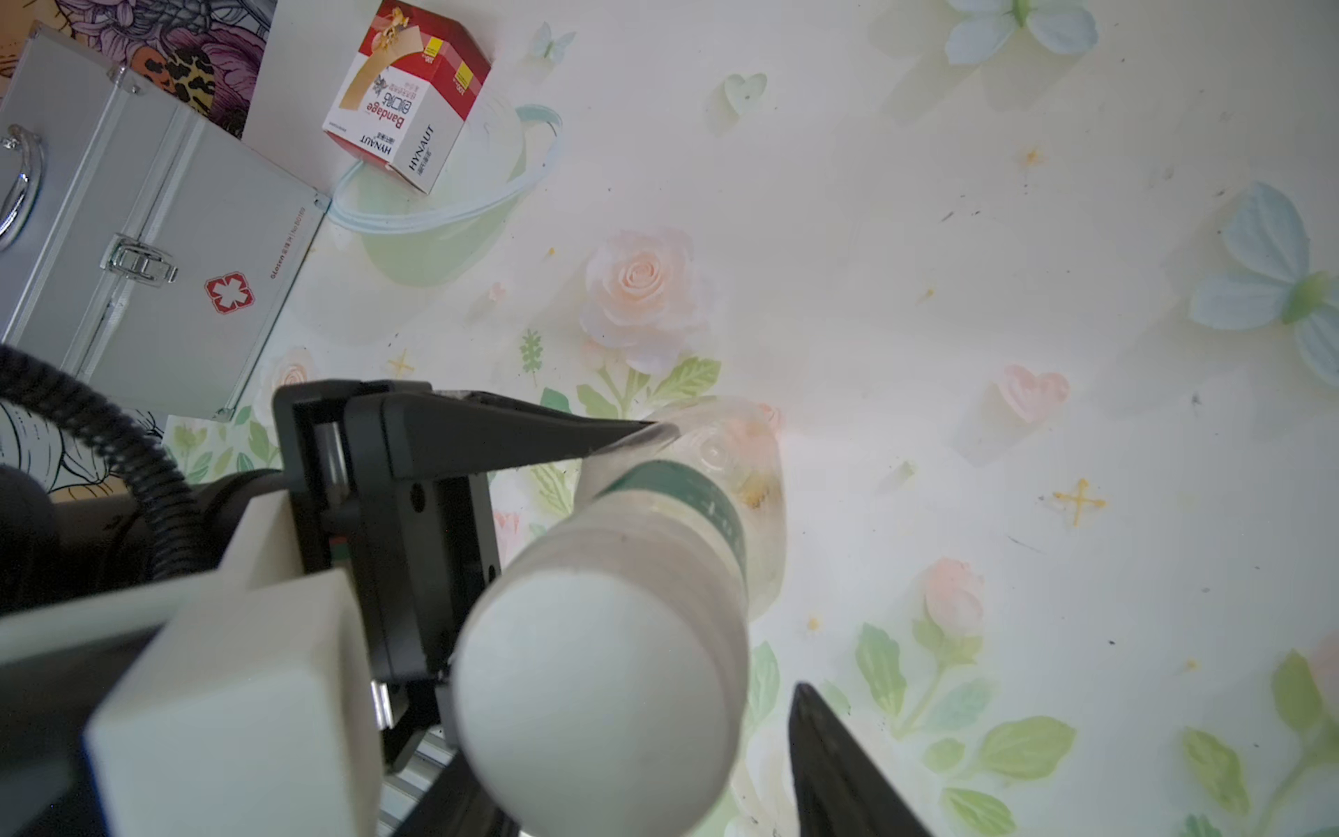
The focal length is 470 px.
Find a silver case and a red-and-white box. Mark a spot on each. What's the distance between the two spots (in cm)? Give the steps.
Silver case: at (145, 239), depth ≈ 38.9 cm
Red-and-white box: at (405, 95), depth ≈ 42.0 cm
Offset in the image plane ≈ 24.0 cm
Depth offset = 42.0 − 38.9 = 3.1 cm
Distance = √(offset in the image plane² + depth offset²) = √(24.0² + 3.1²) = 24.2 cm
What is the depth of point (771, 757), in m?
0.316
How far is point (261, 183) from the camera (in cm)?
43.9
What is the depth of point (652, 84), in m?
0.401
